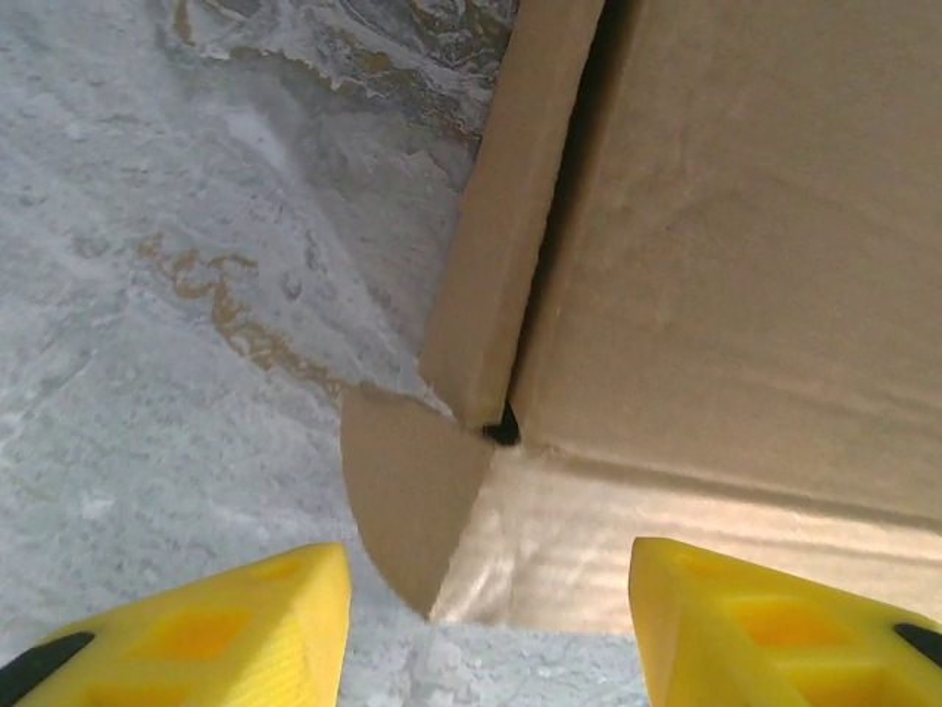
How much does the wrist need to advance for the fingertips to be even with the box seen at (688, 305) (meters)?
0.050 m.

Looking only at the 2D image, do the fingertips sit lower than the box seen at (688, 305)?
Yes.

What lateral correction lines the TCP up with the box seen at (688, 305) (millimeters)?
Right: 44 mm.

